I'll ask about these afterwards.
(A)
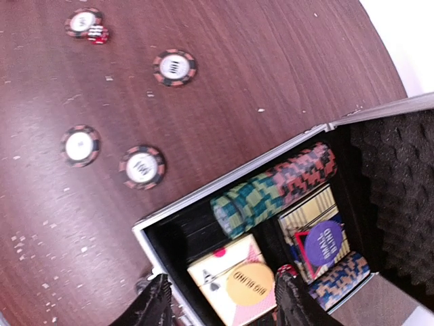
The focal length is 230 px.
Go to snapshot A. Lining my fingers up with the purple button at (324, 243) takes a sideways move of 10.0 centimeters right.
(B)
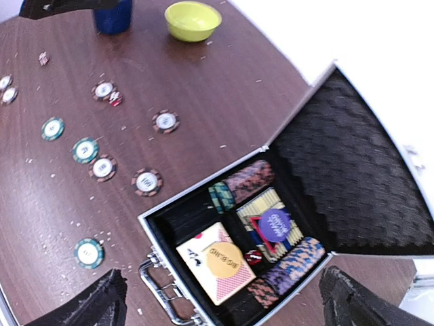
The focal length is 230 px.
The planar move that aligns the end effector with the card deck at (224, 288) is 0.3 centimeters right and 16.6 centimeters down.
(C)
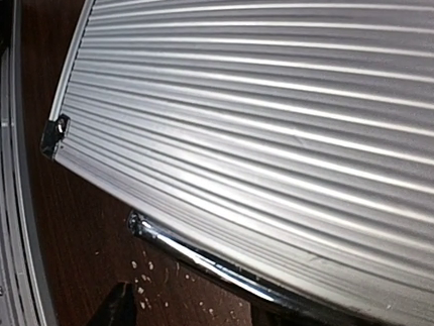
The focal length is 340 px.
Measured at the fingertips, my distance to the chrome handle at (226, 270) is 2.9 centimeters.
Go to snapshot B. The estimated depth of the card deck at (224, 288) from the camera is 26.1 centimeters.
